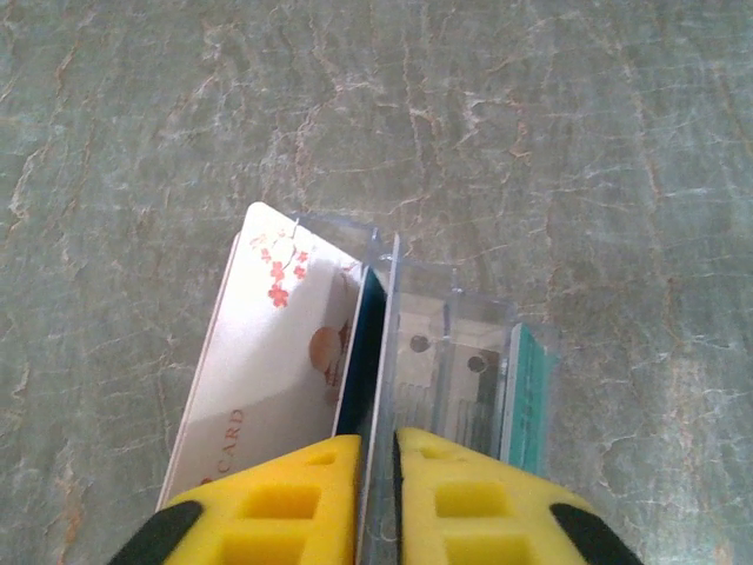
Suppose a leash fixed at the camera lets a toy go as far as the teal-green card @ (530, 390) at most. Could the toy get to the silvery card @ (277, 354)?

Yes.

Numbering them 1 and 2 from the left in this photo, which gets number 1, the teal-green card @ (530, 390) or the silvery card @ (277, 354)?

The silvery card.

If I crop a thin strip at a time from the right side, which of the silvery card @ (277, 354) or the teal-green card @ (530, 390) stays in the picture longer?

The silvery card.

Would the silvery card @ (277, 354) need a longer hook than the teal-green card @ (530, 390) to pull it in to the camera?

No.

